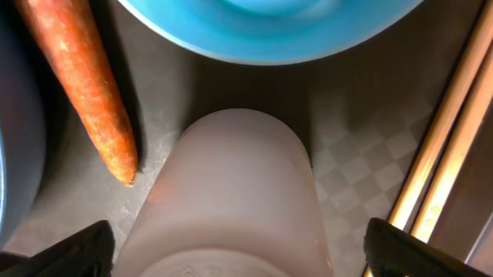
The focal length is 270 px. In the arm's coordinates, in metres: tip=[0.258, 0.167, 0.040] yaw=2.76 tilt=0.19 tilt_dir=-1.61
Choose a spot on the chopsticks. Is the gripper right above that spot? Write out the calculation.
Chopsticks: at (446, 155)
Spot straight below the gripper: (239, 187)
Error right in the picture ≈ 0.101 m
Error up in the picture ≈ 0.021 m
Picture right, in the arm's axes = (cos(yaw), sin(yaw)) = (cos(2.76), sin(2.76)) = (-0.928, 0.372)
Picture up, in the arm's axes = (-sin(yaw), cos(yaw)) = (-0.372, -0.928)
Move = error right × picture right + error up × picture up = 0.101 × (-0.928, 0.372) + 0.021 × (-0.372, -0.928) = (-0.102, 0.018) m
Goal = tip + move = (0.258, 0.167) + (-0.102, 0.018) = (0.156, 0.185) m
Length of the move = √((-0.102)² + 0.018²) = 0.104 m
Lined up (within 0.02 m)? 0.104 ≥ 0.02, so no
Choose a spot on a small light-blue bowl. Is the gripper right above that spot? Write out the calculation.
Small light-blue bowl: at (269, 24)
Spot straight below the gripper: (239, 187)
Error right in the picture ≈ 0.013 m
Error up in the picture ≈ 0.080 m
Picture right, in the arm's axes = (cos(yaw), sin(yaw)) = (cos(2.76), sin(2.76)) = (-0.928, 0.372)
Picture up, in the arm's axes = (-sin(yaw), cos(yaw)) = (-0.372, -0.928)
Move = error right × picture right + error up × picture up = 0.013 × (-0.928, 0.372) + 0.080 × (-0.372, -0.928) = (-0.042, -0.069) m
Goal = tip + move = (0.258, 0.167) + (-0.042, -0.069) = (0.216, 0.098) m
Length of the move = √((-0.042)² + (-0.069)²) = 0.081 m
Lined up (within 0.02 m)? 0.081 ≥ 0.02, so no
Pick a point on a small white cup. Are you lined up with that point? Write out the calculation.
Small white cup: at (235, 195)
Spot straight below the gripper: (239, 187)
Error right in the picture ≈ 0.003 m
Error up in the picture ≈ 0.026 m, ignoring height (the point only appears below the landing spot because of the viewpoint)
Picture right, in the arm's axes = (cos(yaw), sin(yaw)) = (cos(2.76), sin(2.76)) = (-0.928, 0.372)
Picture up, in the arm's axes = (-sin(yaw), cos(yaw)) = (-0.372, -0.928)
Move = error right × picture right + error up × picture up = 0.003 × (-0.928, 0.372) + 0.026 × (-0.372, -0.928) = (-0.012, -0.023) m
Goal = tip + move = (0.258, 0.167) + (-0.012, -0.023) = (0.246, 0.144) m
Length of the move = √((-0.012)² + (-0.023)²) = 0.026 m
Lined up (within 0.02 m)? 0.026 ≥ 0.02, so no
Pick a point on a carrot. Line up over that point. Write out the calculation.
Carrot: at (81, 81)
Spot straight below the gripper: (239, 187)
Error right in the picture ≈ -0.066 m
Error up in the picture ≈ 0.055 m
Picture right, in the arm's axes = (cos(yaw), sin(yaw)) = (cos(2.76), sin(2.76)) = (-0.928, 0.372)
Picture up, in the arm's axes = (-sin(yaw), cos(yaw)) = (-0.372, -0.928)
Move = error right × picture right + error up × picture up = -0.066 × (-0.928, 0.372) + 0.055 × (-0.372, -0.928) = (0.041, -0.076) m
Goal = tip + move = (0.258, 0.167) + (0.041, -0.076) = (0.299, 0.091) m
Length of the move = √(0.041² + (-0.076)²) = 0.086 m
Lined up to begin with (within 0.02 m)? 0.086 ≥ 0.02, so no
